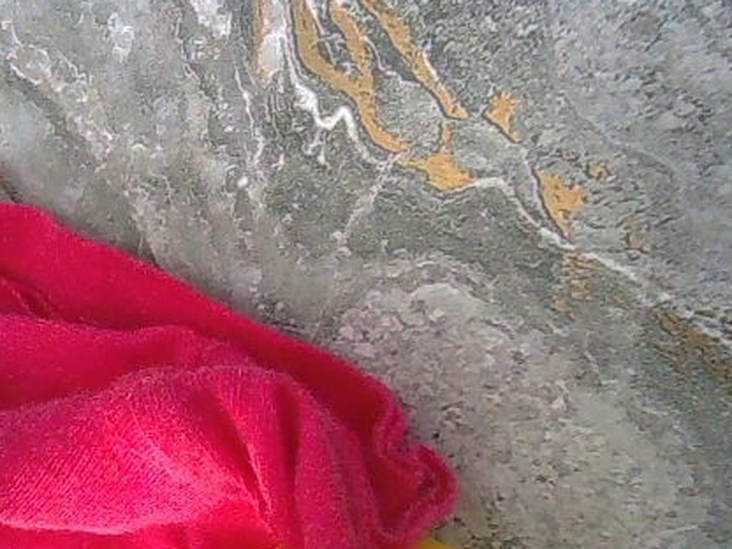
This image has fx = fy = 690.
Are the camera and the point at (236, 231) separated by more than 5.3 cm? Write 1 for yes and 0 for no. 1
How far off is the point at (363, 317) from whoever took this picture? I need it in centimeters. 9.8 cm
what is distance of the point at (329, 463) to the camera
I need it in centimeters. 8.0 cm
Give me the depth of the point at (252, 256). I need it in centimeters. 10.5 cm
distance camera the point at (483, 254)
I need it in centimeters. 9.0 cm
Which sits further from the lens, the point at (280, 453) or the point at (210, 143)? the point at (210, 143)
For the log: distance between the point at (483, 254) and the point at (363, 317)? I need it in centimeters. 2.0 cm
